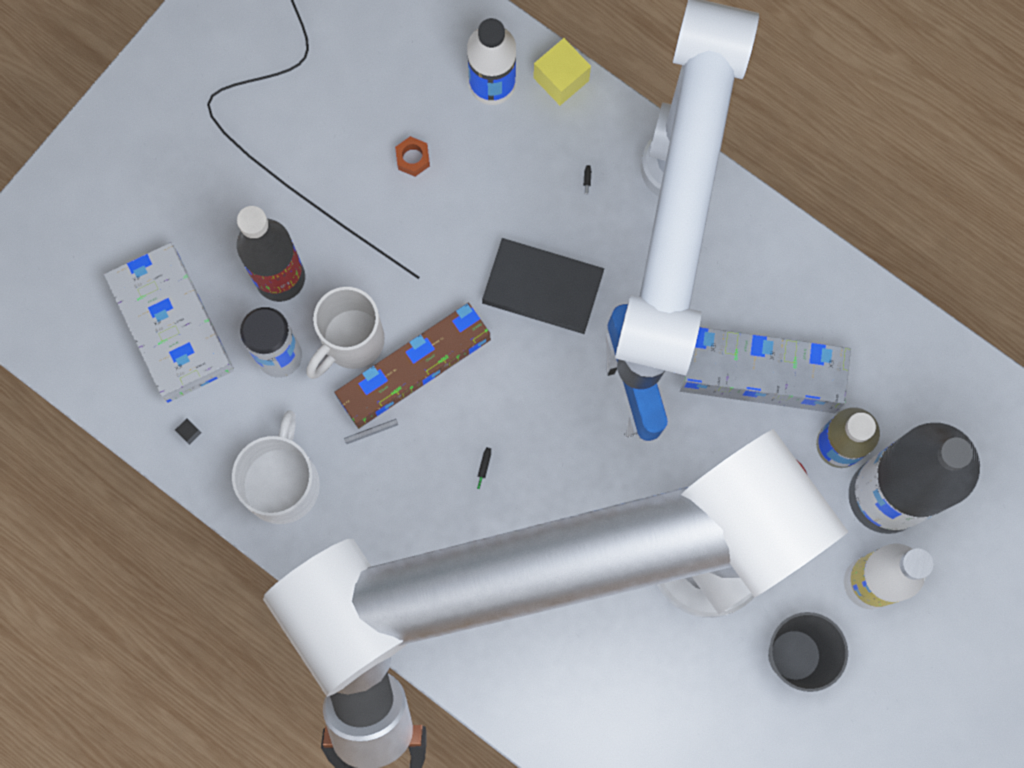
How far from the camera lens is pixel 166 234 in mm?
2022

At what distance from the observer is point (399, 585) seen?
59.82 inches

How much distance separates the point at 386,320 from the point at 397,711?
518 millimetres

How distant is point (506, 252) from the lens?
6.552 feet

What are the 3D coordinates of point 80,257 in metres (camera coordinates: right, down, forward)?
(-0.507, -0.149, 2.015)

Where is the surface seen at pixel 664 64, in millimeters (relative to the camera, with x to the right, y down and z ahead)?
(251, -526, 2820)

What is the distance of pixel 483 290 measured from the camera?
201.0 cm

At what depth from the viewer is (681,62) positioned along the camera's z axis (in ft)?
5.29

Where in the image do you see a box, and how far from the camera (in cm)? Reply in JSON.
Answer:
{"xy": [768, 370], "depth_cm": 192.9}

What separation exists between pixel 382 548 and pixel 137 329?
37.5cm

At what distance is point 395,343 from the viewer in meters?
2.00

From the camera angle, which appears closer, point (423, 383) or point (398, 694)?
point (398, 694)

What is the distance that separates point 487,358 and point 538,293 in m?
0.10

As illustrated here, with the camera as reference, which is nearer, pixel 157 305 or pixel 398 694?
pixel 398 694

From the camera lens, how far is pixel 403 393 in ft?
6.42

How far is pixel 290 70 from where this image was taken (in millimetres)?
2060

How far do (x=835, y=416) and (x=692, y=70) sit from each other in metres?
0.48

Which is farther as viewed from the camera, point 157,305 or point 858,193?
point 858,193
